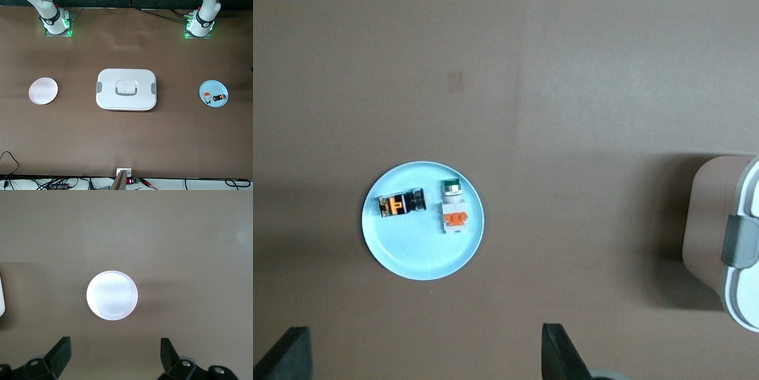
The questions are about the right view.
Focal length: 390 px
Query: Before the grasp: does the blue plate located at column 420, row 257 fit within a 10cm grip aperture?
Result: No
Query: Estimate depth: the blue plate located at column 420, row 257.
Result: 61.8cm
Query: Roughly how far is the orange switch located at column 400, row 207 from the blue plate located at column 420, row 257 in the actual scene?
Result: 9.2cm
